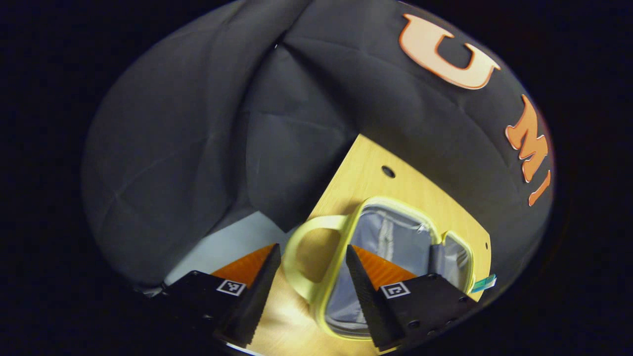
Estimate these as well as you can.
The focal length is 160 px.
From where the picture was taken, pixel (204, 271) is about 55.7 centimetres away.
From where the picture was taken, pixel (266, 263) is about 9.6 centimetres away.
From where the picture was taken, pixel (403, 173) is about 33.0 centimetres away.
